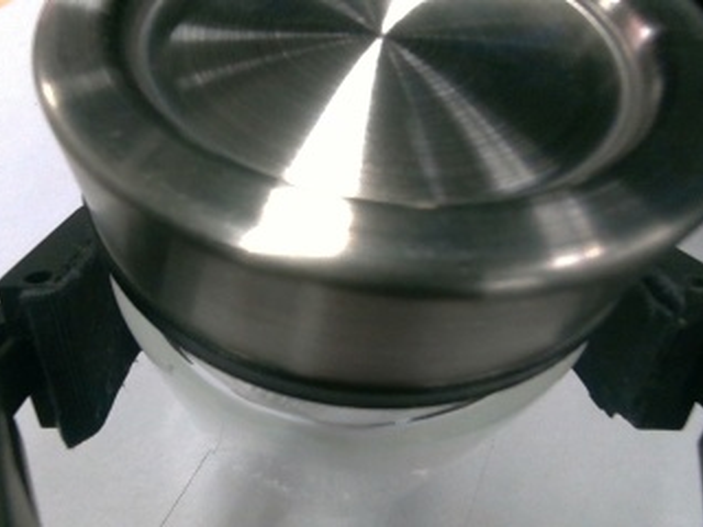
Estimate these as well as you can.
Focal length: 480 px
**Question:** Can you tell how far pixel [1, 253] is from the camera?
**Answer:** 20.6 centimeters

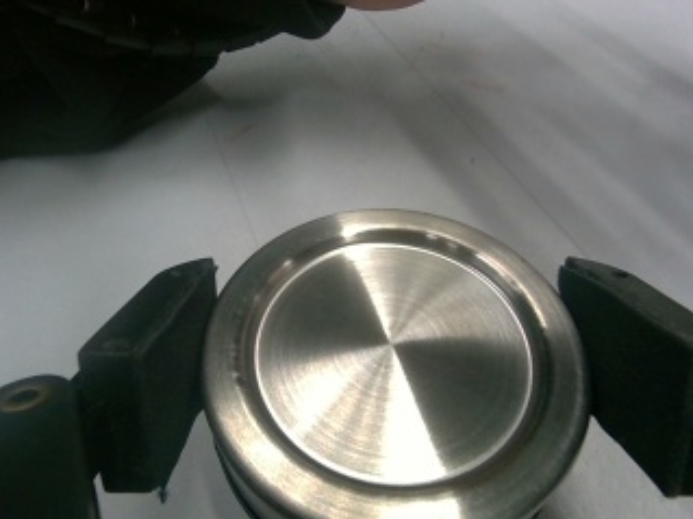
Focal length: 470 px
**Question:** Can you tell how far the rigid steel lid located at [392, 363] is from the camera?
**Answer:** 7.7 centimeters

